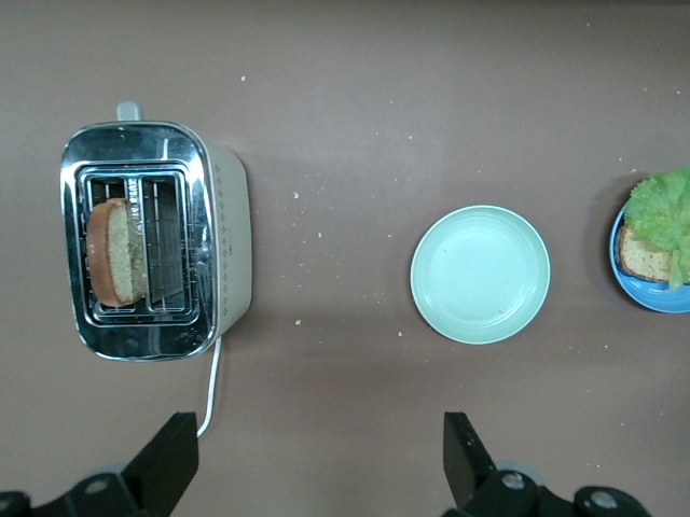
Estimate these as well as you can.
what's the real distance point column 59, row 309 to point column 226, row 433
0.31 m
what's the real distance point column 539, row 180 to point column 302, row 98
0.36 m
what's the real distance point column 87, row 224 to point column 461, row 425
0.38 m
As seen in the photo, which lies farther from the camera: point column 461, row 425 or point column 529, row 169?
point column 529, row 169
So how far away from us is point column 539, row 180 in this picture?
0.60 m
Tell me how far into the scene point column 59, row 309 sits, measured from the camera.
0.61 m
Give me the range from the camera to point column 302, row 98.
0.58 m
